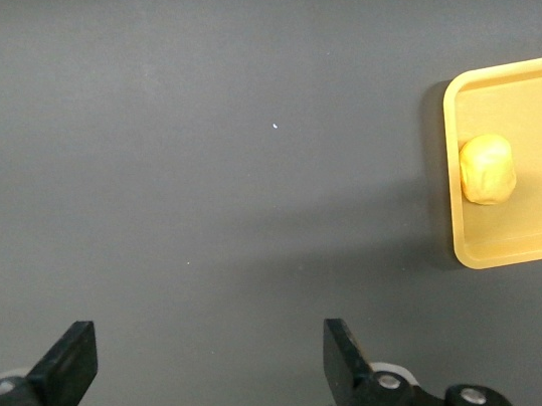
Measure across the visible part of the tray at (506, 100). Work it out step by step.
Real span ~ 26.0 cm
Edges: (498, 66), (498, 265)
Span in the image = 265 - 66 = 199 px
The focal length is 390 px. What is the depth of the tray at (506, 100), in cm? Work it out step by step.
Depth = focal length * real span / span in the image = 390 * 26.0 / 199 = 51.0 cm
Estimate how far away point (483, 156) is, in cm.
47.7
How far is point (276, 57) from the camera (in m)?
0.50
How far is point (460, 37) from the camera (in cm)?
49.3
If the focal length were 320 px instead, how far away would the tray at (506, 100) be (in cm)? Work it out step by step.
Depth = focal length * real span / span in the image = 320 * 26.0 / 199 = 41.8 cm
